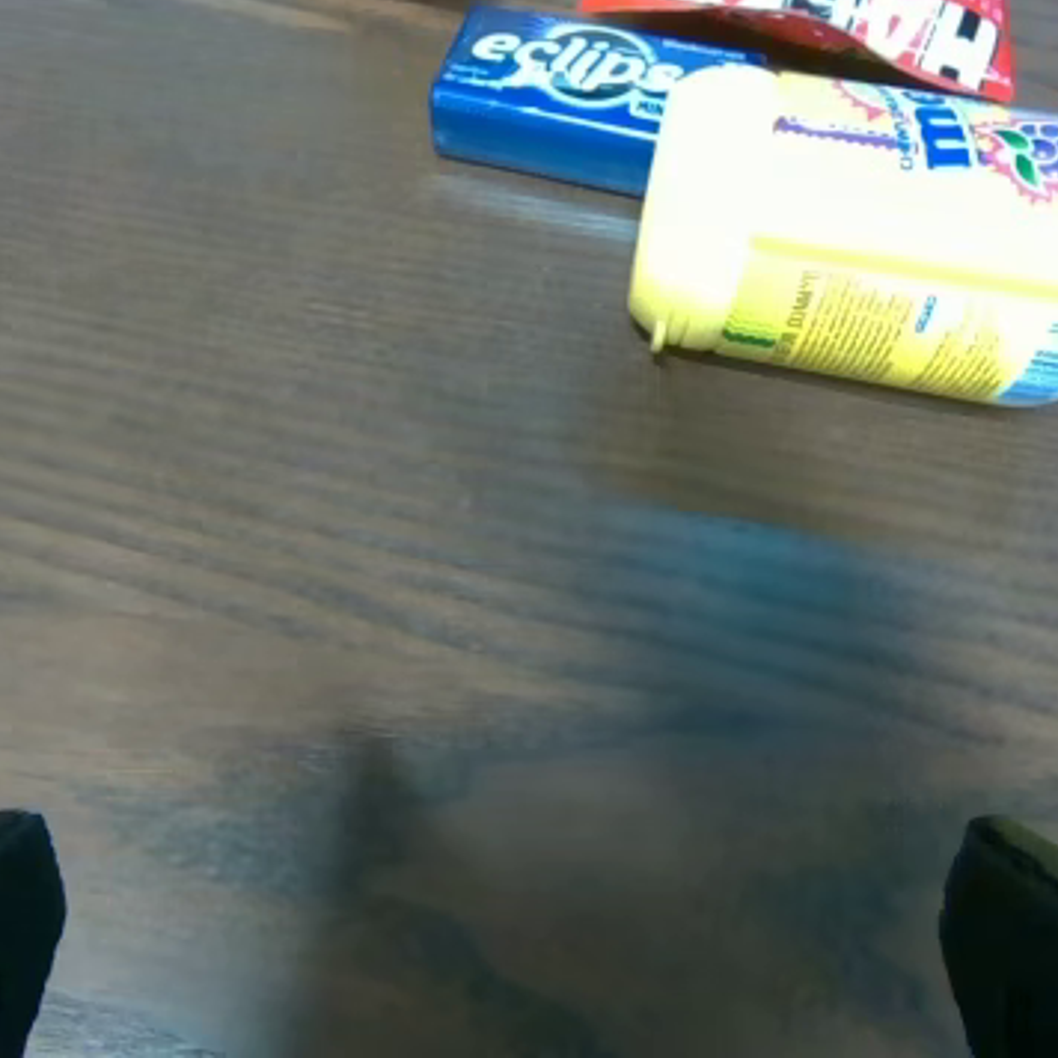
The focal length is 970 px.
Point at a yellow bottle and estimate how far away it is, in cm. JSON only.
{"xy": [899, 239], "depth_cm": 17.4}
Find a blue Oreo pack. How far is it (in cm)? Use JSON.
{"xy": [557, 81], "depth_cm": 23.0}
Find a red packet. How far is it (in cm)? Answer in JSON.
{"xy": [934, 31], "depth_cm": 24.6}
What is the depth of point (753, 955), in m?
0.164
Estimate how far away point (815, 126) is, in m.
0.175
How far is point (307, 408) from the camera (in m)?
0.214
